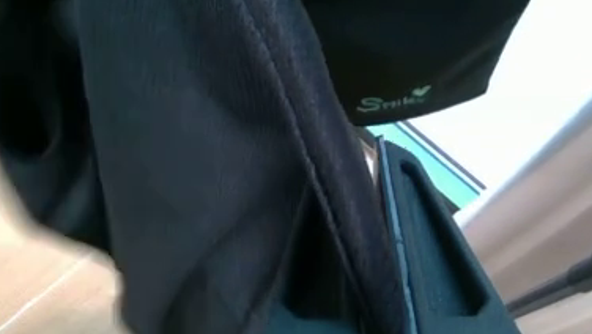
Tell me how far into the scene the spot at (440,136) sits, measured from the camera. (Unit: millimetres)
1298
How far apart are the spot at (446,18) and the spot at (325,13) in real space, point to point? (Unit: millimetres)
124
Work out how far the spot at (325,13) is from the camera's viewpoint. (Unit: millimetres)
527
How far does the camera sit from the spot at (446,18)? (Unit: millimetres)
512
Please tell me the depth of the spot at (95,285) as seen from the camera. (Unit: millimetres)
1083
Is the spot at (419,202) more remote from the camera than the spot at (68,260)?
no
